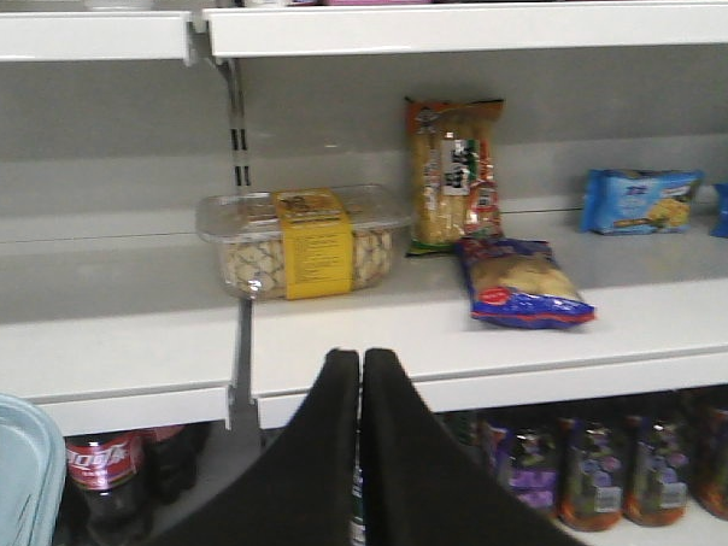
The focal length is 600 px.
left or right the basket @ (21, 448): Left
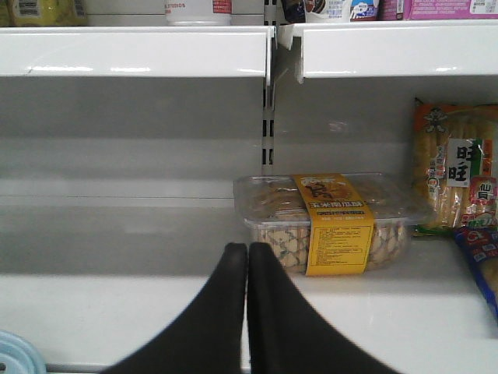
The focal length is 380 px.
left or right the yellow label @ (343, 220): Right
